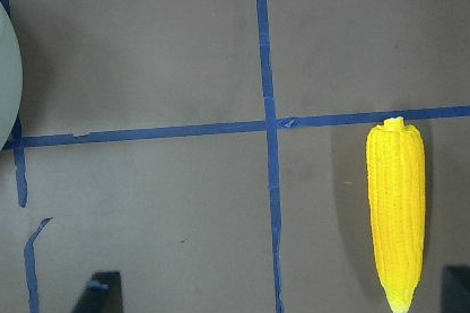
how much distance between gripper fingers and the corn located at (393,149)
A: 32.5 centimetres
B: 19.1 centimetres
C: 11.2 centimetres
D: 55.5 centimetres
A

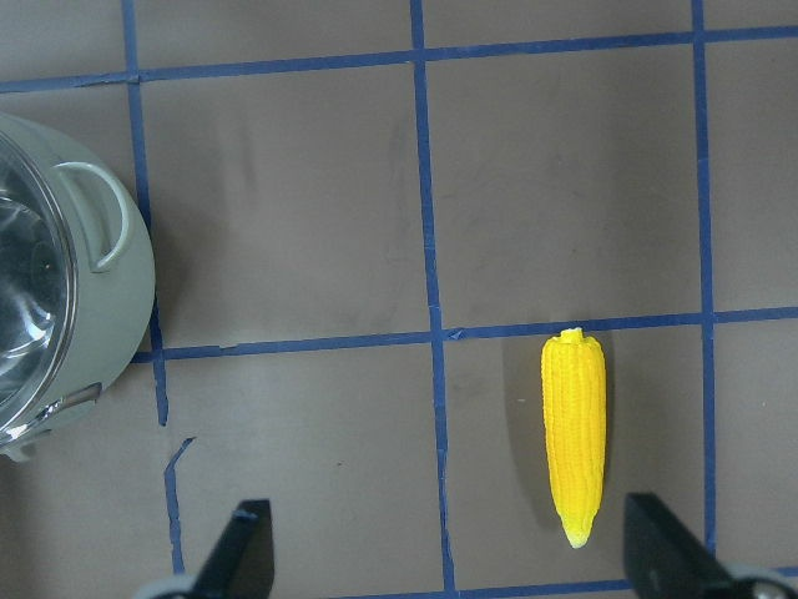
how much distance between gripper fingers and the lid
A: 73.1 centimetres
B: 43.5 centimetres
B

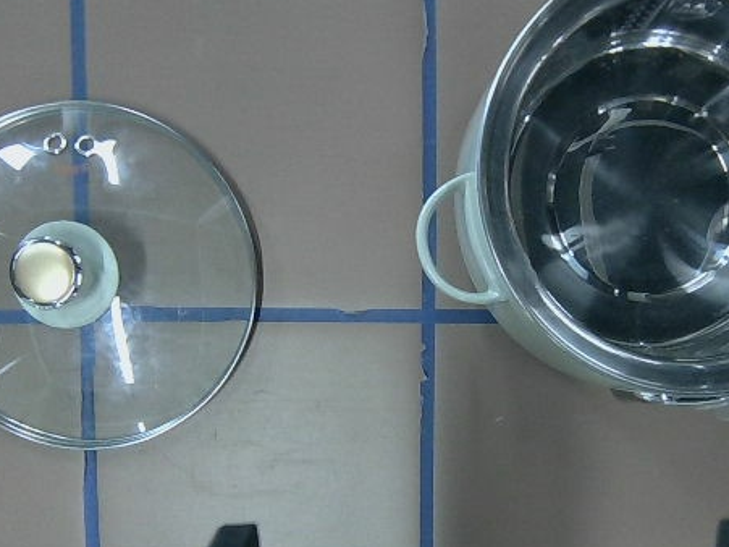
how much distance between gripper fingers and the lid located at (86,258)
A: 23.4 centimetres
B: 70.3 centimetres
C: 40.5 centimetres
C

